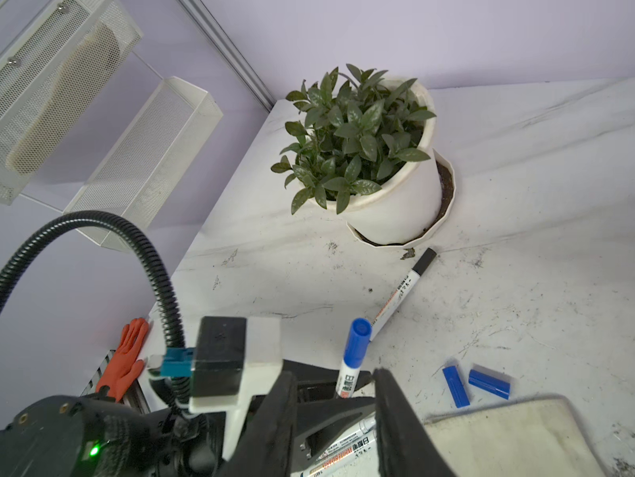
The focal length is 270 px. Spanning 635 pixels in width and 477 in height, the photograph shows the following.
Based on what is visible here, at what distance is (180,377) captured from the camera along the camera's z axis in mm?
147

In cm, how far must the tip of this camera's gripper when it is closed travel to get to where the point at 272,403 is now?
2.4

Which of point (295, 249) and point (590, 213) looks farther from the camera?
point (295, 249)

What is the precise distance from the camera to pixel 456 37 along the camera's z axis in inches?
14.28

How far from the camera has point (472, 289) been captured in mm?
298

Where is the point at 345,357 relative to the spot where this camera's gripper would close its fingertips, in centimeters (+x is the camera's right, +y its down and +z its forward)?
(1.5, 2.6, 8.3)

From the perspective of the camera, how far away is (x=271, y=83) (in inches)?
28.06

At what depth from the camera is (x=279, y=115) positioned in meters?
0.714

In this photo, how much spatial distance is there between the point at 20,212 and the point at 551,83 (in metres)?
0.875

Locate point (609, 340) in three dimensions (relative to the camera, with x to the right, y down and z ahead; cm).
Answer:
(25.8, 8.4, 22.3)

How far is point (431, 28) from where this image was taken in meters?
0.372

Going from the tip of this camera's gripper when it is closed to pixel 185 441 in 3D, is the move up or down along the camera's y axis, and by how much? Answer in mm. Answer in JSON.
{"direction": "down", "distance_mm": 87}

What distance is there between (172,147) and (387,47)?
41.5cm

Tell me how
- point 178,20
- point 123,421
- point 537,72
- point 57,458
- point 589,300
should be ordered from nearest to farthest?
point 57,458 → point 123,421 → point 589,300 → point 537,72 → point 178,20

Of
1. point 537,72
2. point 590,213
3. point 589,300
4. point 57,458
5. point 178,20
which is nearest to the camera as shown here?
point 57,458

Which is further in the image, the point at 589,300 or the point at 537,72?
the point at 537,72

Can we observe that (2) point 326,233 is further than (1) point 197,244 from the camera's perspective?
No

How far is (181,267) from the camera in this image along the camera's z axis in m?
0.665

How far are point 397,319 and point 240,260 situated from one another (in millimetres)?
340

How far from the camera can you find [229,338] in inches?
5.86

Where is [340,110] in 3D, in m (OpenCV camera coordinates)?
(0.023, -0.114, 0.249)

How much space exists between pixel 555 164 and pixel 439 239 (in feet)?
0.501

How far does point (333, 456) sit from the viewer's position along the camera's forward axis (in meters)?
0.304

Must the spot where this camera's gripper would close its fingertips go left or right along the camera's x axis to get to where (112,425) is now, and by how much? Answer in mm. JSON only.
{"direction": "left", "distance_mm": 124}

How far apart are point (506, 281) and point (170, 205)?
69.7cm

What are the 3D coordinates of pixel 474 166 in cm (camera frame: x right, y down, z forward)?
(21.6, -9.2, 35.3)

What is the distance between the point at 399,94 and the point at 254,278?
0.377 meters
